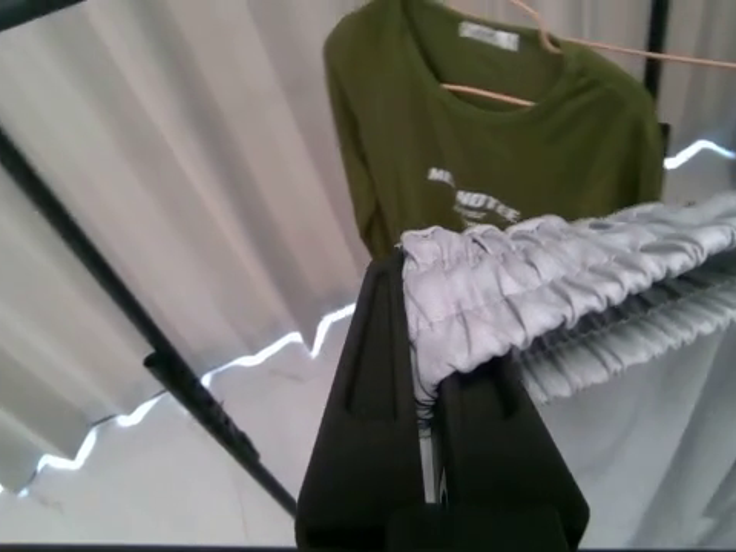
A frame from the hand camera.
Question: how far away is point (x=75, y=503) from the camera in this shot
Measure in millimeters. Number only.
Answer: 1369

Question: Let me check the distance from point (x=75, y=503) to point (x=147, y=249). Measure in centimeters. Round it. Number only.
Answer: 75

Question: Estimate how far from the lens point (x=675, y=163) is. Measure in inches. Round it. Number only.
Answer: 69

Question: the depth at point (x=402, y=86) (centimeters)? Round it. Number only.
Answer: 55

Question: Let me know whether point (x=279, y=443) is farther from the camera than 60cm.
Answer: yes

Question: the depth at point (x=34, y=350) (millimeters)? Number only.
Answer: 1315

